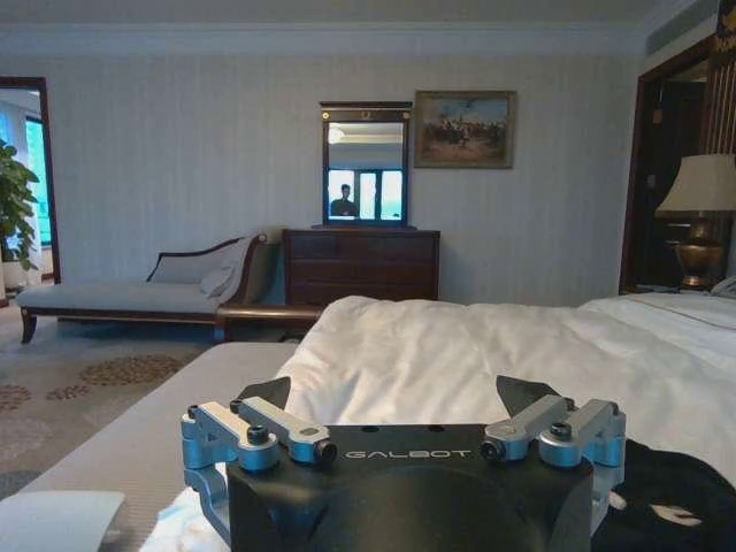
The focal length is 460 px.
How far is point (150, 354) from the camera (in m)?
3.074
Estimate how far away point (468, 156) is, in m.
3.668
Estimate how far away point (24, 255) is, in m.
4.555
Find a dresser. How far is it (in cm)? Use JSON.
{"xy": [330, 263], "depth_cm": 335.2}
